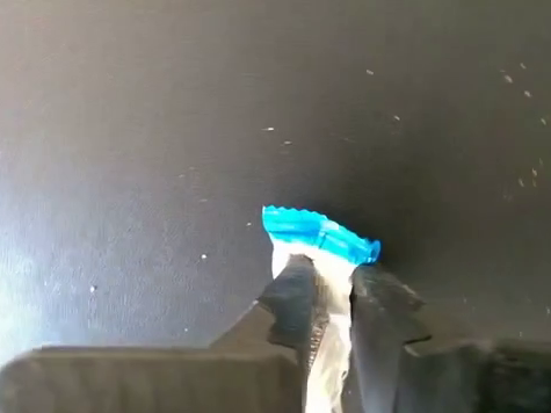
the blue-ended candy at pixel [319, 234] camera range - 9.4cm
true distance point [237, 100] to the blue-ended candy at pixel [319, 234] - 3.9cm
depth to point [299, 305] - 7.2cm
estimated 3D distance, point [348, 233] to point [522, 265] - 4.1cm
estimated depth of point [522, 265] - 8.4cm
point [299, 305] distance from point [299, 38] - 5.8cm
